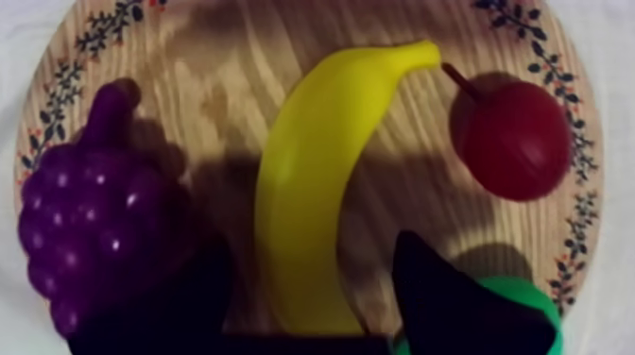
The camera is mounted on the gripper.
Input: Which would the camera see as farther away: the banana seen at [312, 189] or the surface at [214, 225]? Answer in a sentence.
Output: Checking the banana seen at [312, 189] against the surface at [214, 225], the farther from the camera turns out to be the surface at [214, 225].
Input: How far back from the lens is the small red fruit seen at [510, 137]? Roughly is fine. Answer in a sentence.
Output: Relative to the camera, the small red fruit seen at [510, 137] sits at a depth of 5 inches.
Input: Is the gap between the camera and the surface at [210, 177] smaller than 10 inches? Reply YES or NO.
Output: YES
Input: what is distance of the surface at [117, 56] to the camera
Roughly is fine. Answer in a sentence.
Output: The range from the camera to the surface at [117, 56] is 5 inches.
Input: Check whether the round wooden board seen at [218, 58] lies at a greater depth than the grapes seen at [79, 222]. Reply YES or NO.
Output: YES
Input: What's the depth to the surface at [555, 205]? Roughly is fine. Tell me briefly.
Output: The depth of the surface at [555, 205] is 6 inches.
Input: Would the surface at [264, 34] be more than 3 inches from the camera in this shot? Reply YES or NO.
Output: YES
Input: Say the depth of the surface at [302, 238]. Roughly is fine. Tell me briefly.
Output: The depth of the surface at [302, 238] is 5 inches.
